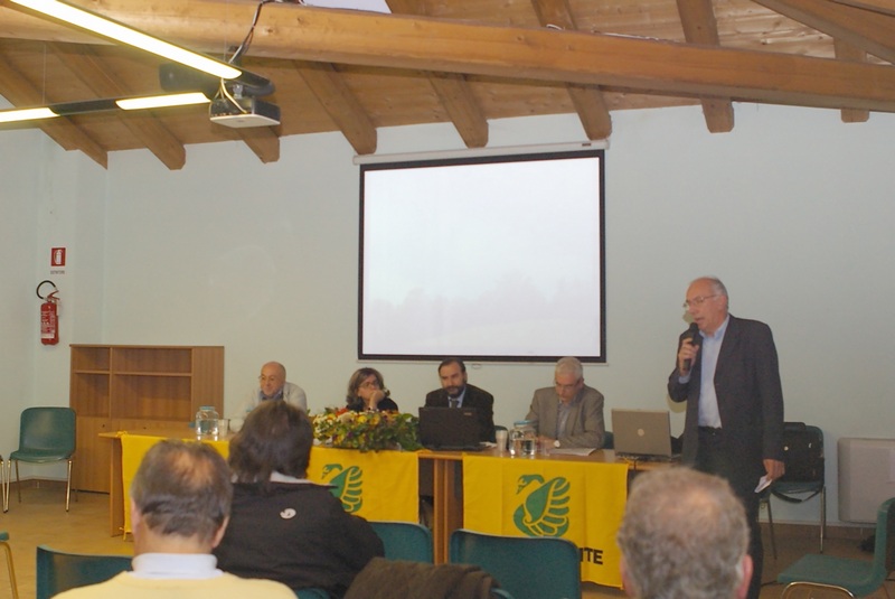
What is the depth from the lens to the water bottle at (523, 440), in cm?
558.2
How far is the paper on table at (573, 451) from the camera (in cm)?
568.8
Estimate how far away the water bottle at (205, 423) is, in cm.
634.0
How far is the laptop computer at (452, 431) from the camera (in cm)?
568.4
